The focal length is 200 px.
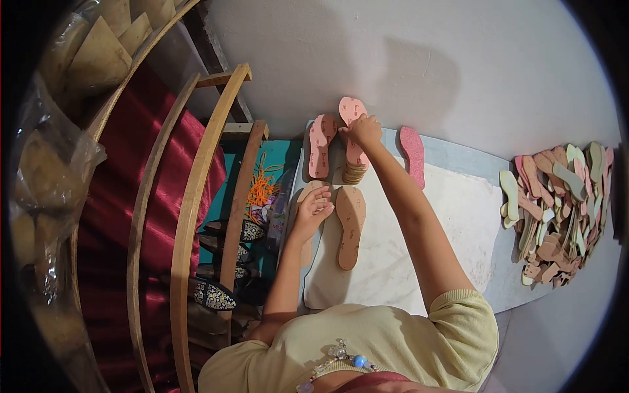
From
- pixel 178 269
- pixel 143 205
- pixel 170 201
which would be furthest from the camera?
pixel 170 201

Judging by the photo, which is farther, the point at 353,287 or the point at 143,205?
the point at 353,287

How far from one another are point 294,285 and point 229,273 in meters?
0.224

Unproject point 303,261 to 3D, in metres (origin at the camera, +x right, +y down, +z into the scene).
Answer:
(-0.043, 0.181, 0.522)

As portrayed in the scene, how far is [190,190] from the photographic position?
30.7cm

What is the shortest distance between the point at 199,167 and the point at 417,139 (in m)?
0.676

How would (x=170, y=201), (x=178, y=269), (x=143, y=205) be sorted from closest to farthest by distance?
(x=178, y=269), (x=143, y=205), (x=170, y=201)

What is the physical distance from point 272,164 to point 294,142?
0.415 feet

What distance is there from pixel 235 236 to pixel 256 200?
9.59 inches

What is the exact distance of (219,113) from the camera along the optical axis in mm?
361

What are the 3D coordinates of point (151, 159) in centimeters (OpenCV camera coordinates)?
(-39.1, -8.2, 34.3)

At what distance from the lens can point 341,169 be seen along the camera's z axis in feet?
2.074

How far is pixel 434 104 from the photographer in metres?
0.528

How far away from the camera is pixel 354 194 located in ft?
1.882

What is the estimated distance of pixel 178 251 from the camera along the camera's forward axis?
0.271 m

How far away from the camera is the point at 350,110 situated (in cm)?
55.8

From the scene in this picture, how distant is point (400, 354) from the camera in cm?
15.2

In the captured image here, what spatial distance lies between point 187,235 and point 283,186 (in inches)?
18.06

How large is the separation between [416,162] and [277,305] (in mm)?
585

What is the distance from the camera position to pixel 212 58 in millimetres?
392

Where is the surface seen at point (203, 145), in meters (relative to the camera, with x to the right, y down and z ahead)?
(-0.224, -0.095, 0.335)

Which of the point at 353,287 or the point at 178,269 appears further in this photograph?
the point at 353,287
